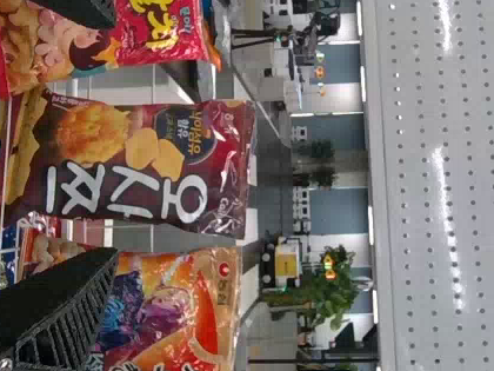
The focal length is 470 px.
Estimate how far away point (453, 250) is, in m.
0.481
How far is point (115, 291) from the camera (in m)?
0.431
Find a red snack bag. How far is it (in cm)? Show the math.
Pixel: (160, 163)
Endpoints: (11, 153), (247, 170)
Span in the image = sqrt((247 - 11)^2 + (170 - 153)^2) = 237 px
Actual span: about 23.3 cm
Depth = focal length * actual span / span in the image = 470 * 23.3 / 237 = 46.2 cm
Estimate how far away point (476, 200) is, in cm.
48.7
